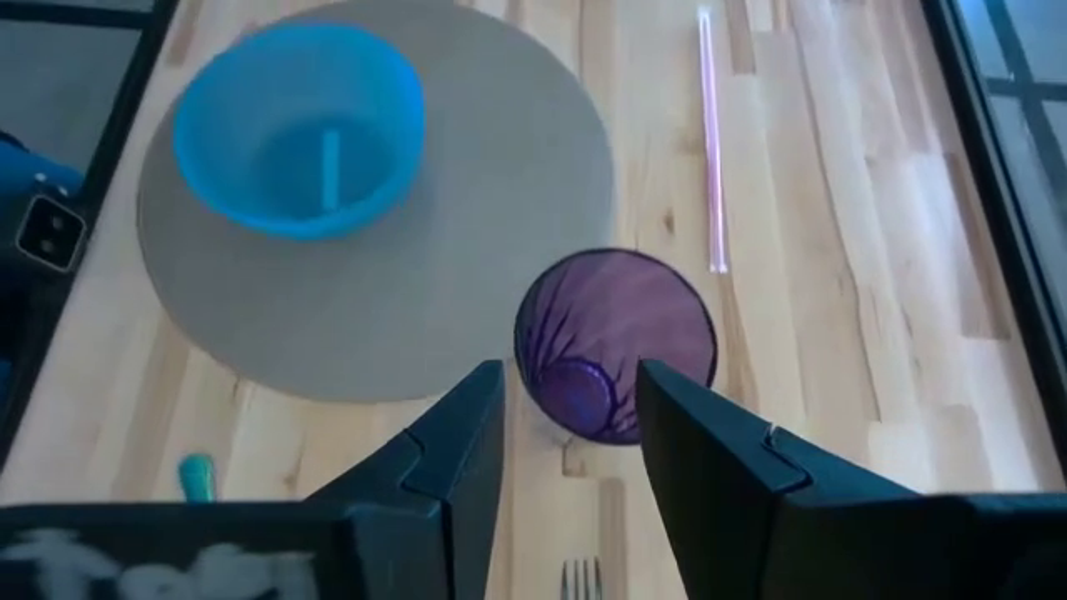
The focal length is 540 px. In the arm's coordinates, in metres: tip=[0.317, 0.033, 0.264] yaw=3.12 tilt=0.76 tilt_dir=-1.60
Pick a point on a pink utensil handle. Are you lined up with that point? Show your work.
Pink utensil handle: at (717, 214)
Where the gripper would land if lowered straight down: (544, 484)
Gap right in the picture ~ 0.143 m
Gap up in the picture ~ 0.210 m
Picture right, in the arm's axes = (cos(yaw), sin(yaw)) = (cos(3.12), sin(3.12)) = (-1.000, 0.022)
Picture up, in the arm's axes = (-sin(yaw), cos(yaw)) = (-0.022, -1.000)
Move = gap right * picture right + gap up * picture up = 0.143 * (-1.000, 0.022) + 0.210 * (-0.022, -1.000) = (-0.148, -0.207) m
Target = tip + move = (0.317, 0.033) + (-0.148, -0.207) = (0.169, -0.174) m
Length of the move = sqrt((-0.148)**2 + (-0.207)**2) = 0.254 m
Lined up (within 0.02 m)? 0.254 >= 0.02, so no
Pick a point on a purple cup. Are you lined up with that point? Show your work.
Purple cup: at (612, 310)
Where the gripper would land if lowered straight down: (544, 484)
Gap right in the picture ~ 0.030 m
Gap up in the picture ~ 0.071 m
Picture right, in the arm's axes = (cos(yaw), sin(yaw)) = (cos(3.12), sin(3.12)) = (-1.000, 0.022)
Picture up, in the arm's axes = (-sin(yaw), cos(yaw)) = (-0.022, -1.000)
Move = gap right * picture right + gap up * picture up = 0.030 * (-1.000, 0.022) + 0.071 * (-0.022, -1.000) = (-0.032, -0.070) m
Target = tip + move = (0.317, 0.033) + (-0.032, -0.070) = (0.285, -0.037) m
Length of the move = sqrt((-0.032)**2 + (-0.070)**2) = 0.077 m
Lined up (within 0.02 m)? 0.077 >= 0.02, so no
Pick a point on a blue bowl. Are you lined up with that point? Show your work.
Blue bowl: at (302, 110)
Where the gripper would land if lowered straight down: (544, 484)
Gap right in the picture ~ -0.196 m
Gap up in the picture ~ 0.284 m
Picture right, in the arm's axes = (cos(yaw), sin(yaw)) = (cos(3.12), sin(3.12)) = (-1.000, 0.022)
Picture up, in the arm's axes = (-sin(yaw), cos(yaw)) = (-0.022, -1.000)
Move = gap right * picture right + gap up * picture up = -0.196 * (-1.000, 0.022) + 0.284 * (-0.022, -1.000) = (0.190, -0.288) m
Target = tip + move = (0.317, 0.033) + (0.190, -0.288) = (0.507, -0.255) m
Length of the move = sqrt(0.190**2 + (-0.288)**2) = 0.345 m
Lined up (within 0.02 m)? 0.345 >= 0.02, so no
